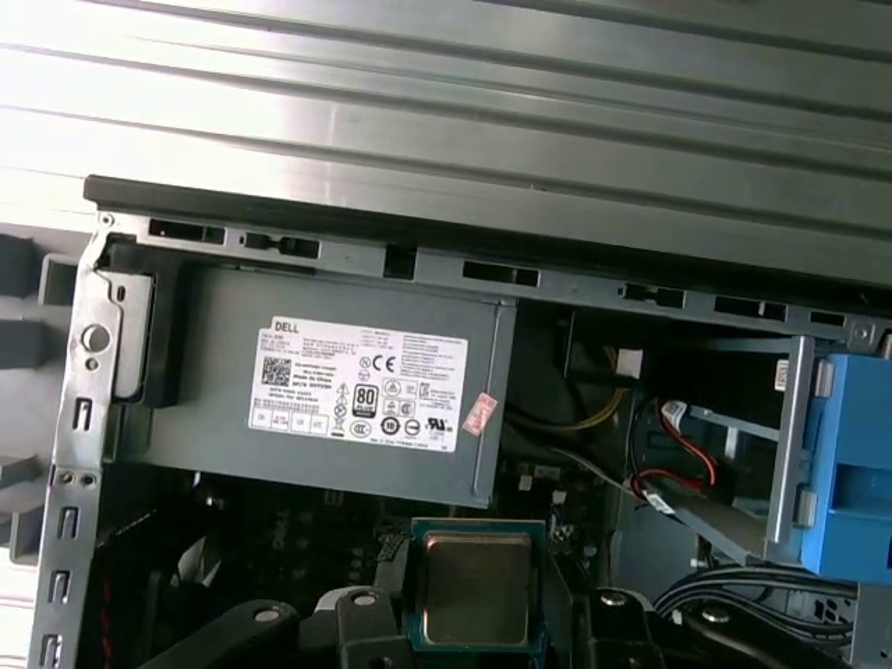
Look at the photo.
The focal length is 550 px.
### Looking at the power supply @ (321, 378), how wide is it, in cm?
7.6 cm.

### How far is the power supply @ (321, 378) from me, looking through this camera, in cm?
20.5 cm.

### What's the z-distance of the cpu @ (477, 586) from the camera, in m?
0.154 m.

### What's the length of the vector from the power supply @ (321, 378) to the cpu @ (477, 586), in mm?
93 mm.

